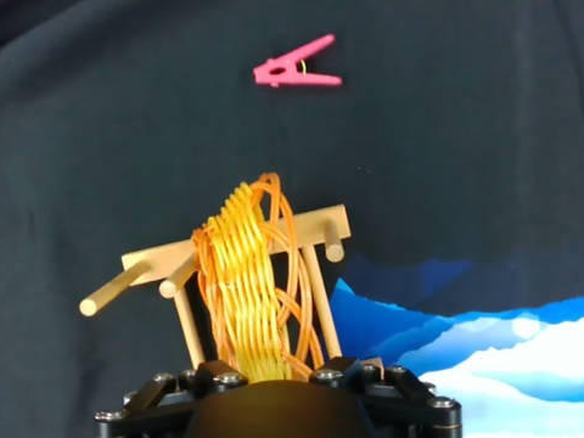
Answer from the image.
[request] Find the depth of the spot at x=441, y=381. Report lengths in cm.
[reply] 38.8 cm.
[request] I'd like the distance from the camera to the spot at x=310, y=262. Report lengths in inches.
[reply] 14.3 in.
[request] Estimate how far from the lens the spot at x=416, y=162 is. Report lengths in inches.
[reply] 14.6 in.
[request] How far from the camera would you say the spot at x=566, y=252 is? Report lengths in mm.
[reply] 373 mm.
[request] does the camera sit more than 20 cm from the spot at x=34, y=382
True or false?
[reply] True.
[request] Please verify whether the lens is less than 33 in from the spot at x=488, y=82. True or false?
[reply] True.
